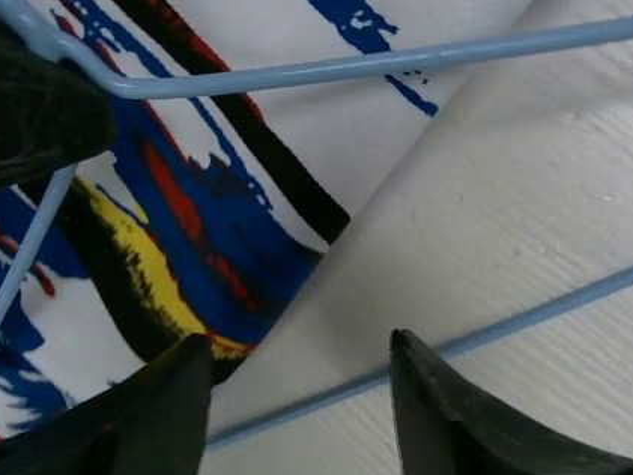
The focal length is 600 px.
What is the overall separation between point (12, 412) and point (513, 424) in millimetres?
179

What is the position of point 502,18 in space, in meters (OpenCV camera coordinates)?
(0.040, -0.047, 0.129)

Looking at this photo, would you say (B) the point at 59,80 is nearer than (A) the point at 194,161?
Yes

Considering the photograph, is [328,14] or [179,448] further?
[328,14]

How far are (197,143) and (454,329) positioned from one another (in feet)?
0.295

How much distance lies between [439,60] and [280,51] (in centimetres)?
4.0

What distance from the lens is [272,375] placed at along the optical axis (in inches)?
7.59

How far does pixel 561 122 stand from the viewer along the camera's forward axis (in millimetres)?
160

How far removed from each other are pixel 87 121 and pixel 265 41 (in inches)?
1.99

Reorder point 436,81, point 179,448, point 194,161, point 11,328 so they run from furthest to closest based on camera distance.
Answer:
point 11,328
point 194,161
point 436,81
point 179,448

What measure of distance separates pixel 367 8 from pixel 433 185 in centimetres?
5.5

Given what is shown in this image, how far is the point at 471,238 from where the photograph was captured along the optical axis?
0.557 ft

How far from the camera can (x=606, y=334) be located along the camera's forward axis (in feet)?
0.523

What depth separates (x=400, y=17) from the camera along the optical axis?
0.135 meters

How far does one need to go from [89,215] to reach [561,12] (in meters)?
0.144

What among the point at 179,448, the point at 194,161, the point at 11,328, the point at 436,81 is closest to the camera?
the point at 179,448

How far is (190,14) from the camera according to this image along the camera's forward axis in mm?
158

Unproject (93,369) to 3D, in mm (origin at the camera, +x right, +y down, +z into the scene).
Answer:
(-67, 39, 176)

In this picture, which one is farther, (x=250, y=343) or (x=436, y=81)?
(x=250, y=343)

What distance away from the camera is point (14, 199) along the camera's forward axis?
7.22 inches

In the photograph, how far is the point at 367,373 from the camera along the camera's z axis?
182 mm

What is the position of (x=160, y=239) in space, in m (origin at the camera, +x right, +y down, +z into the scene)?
(-0.044, 0.001, 0.169)

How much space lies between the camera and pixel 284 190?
148 mm
